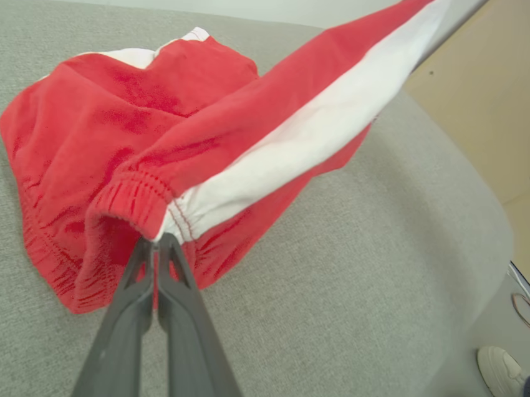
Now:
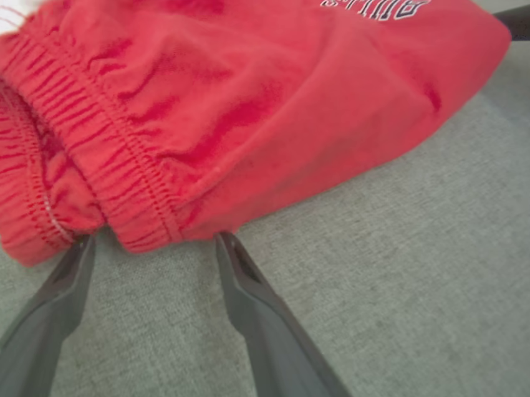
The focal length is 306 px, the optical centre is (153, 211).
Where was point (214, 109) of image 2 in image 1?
[117, 148]
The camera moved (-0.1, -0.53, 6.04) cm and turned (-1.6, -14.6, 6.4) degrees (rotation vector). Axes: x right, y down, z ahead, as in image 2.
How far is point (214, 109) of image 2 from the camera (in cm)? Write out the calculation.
Same point in image 1: (117, 148)
Lens distortion: small
Corrected for the turn = (117, 148) rotated by (1.6, 14.6, -6.4) degrees = (188, 139)
Parallax in y = 139 − 109 = 30 px
Pixels from centre = 139 − 211 = -72 px
Depth = (focal length × move down − pixels from centre × move ahead) / parallax = (306 × (-0.53) − (-72) × 6.04) / 30 = (-162.18 − (-434.88)) / 30 = 272.7 / 30 = 9.1 cm
